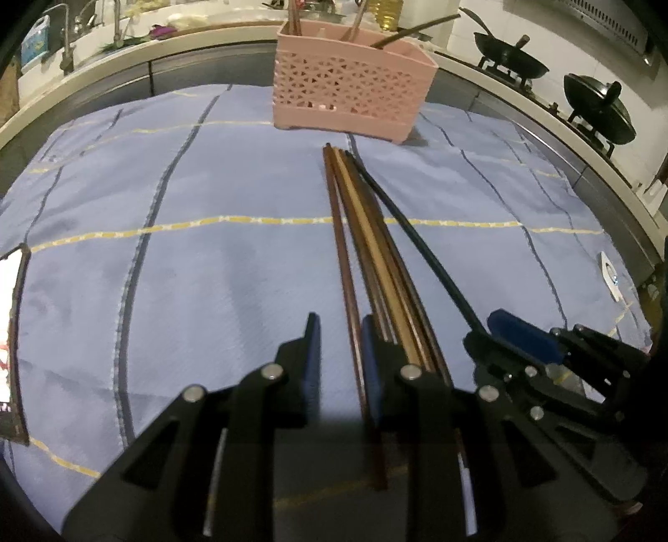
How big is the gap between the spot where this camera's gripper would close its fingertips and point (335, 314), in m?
0.01

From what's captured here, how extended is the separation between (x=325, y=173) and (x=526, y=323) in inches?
7.35

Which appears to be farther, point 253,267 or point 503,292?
point 503,292

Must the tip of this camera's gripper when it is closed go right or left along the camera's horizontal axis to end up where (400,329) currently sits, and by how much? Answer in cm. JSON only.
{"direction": "right", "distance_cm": 3.4}

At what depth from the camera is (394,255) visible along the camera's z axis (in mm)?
164

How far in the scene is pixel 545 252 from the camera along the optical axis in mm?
211

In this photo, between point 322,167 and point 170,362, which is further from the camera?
point 322,167

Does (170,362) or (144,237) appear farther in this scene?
(144,237)

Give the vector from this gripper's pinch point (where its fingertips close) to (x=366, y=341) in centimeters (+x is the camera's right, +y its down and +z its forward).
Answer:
(1.2, -0.3, -2.7)

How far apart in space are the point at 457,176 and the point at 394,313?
0.19 m

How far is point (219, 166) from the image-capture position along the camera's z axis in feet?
0.60

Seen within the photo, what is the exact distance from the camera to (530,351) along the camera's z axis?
0.403 ft

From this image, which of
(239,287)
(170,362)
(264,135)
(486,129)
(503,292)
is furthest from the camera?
(486,129)

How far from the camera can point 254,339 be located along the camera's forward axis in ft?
0.39

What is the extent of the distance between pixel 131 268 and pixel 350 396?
0.14 m

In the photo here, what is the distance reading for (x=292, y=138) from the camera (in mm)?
230

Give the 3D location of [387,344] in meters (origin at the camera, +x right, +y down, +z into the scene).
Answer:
(0.019, 0.031, 0.097)

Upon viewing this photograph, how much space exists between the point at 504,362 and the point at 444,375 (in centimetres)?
3.5

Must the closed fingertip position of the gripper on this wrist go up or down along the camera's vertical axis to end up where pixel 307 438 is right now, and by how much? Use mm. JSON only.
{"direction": "down", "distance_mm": 44}

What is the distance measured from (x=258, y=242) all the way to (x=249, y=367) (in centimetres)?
7.3

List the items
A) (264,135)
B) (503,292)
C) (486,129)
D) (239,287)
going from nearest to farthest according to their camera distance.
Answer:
(239,287), (503,292), (264,135), (486,129)

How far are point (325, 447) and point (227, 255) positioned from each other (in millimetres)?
115

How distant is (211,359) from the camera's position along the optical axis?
0.348ft

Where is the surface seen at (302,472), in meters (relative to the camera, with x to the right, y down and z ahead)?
(-0.016, 0.093, 0.087)

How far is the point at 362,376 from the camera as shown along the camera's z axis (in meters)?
0.12

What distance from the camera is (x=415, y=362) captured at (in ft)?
0.41

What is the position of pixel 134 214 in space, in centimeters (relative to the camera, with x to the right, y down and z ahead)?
(-14.6, -3.6, 14.0)
